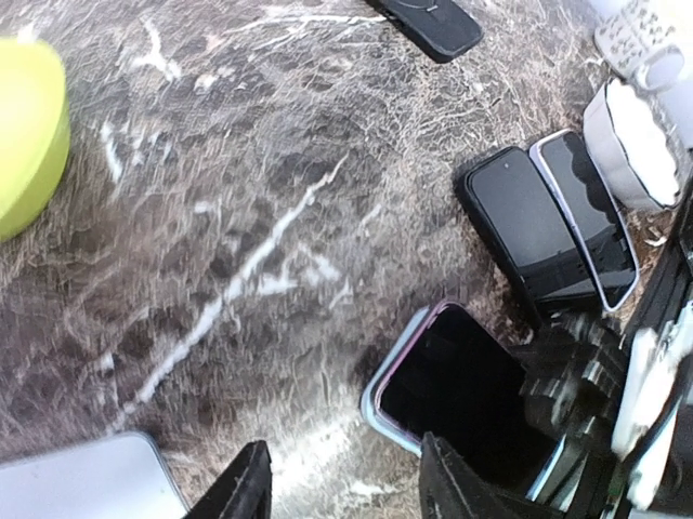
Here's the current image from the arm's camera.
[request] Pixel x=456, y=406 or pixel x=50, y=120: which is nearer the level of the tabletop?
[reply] Pixel x=456, y=406
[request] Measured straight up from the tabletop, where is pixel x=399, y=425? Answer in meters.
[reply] 0.019 m
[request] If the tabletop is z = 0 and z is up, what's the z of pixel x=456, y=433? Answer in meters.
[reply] 0.017 m
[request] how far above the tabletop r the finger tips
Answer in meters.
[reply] 0.091 m
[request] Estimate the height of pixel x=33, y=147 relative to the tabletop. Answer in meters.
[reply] 0.052 m
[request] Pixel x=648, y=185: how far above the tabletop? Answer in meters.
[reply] 0.043 m
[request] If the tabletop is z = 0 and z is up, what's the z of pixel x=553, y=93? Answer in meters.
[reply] 0.000 m
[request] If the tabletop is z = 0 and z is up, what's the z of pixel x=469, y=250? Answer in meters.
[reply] 0.000 m
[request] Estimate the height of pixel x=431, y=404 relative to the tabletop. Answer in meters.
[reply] 0.019 m
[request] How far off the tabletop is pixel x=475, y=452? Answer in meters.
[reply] 0.016 m
